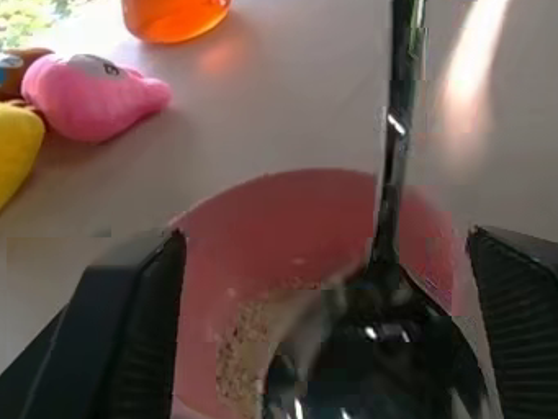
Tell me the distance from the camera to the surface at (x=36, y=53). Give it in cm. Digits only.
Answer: 52
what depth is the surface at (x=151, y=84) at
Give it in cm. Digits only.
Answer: 48
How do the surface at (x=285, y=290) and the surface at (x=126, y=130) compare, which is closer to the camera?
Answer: surface at (x=285, y=290)
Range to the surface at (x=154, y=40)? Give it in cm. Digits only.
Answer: 57
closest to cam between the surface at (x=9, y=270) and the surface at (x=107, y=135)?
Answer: surface at (x=9, y=270)
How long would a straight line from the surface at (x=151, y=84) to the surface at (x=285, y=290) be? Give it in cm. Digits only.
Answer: 26
